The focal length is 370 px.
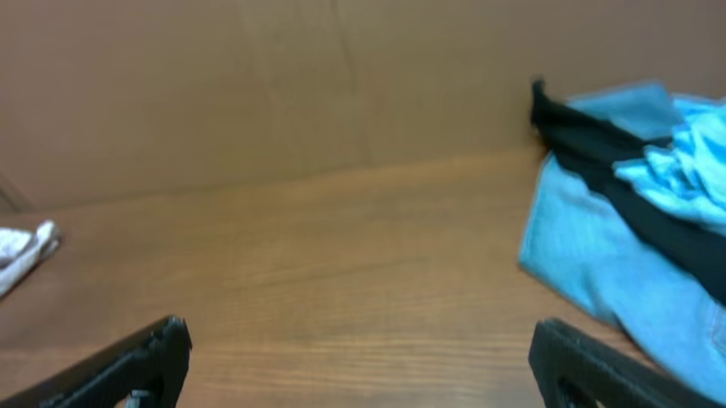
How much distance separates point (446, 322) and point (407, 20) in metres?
0.425

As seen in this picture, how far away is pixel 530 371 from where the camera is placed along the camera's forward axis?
299 millimetres

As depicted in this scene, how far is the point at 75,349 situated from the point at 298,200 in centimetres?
35.3

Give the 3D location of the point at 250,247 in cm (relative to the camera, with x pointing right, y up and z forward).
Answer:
(-16.0, -6.6, 53.8)

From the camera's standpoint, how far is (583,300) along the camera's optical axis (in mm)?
333

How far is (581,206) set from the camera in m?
0.432

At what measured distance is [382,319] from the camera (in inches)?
14.87

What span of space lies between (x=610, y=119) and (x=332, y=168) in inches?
17.55

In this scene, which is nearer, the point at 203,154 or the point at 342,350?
the point at 342,350

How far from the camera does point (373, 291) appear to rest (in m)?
0.413

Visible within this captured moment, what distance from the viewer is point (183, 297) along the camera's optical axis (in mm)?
474

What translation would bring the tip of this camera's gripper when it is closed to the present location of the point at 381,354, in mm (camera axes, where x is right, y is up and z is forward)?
(21, -107, 248)

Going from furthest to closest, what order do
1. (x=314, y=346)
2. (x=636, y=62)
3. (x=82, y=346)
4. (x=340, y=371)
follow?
1. (x=636, y=62)
2. (x=82, y=346)
3. (x=314, y=346)
4. (x=340, y=371)

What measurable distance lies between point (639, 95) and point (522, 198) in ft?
0.769

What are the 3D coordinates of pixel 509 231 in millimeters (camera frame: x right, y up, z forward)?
(183, -36, 448)

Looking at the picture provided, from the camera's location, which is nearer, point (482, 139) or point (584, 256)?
point (584, 256)

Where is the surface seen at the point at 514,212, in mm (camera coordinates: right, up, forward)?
(202, -13, 478)

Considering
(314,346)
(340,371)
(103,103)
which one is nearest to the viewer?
(340,371)

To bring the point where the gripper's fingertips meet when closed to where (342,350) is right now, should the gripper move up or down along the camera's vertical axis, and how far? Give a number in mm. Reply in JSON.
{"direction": "down", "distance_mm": 109}

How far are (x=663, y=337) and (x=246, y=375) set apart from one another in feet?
1.177

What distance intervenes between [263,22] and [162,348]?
22.89 inches

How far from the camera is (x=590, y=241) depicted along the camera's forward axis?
394 millimetres

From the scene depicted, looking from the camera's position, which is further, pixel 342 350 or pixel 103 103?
pixel 103 103

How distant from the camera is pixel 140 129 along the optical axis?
2.277 feet

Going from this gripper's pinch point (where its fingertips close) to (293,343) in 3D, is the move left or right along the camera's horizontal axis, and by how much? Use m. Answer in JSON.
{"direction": "left", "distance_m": 0.068}

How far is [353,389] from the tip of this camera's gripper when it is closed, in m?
0.259

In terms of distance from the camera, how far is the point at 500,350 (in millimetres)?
320
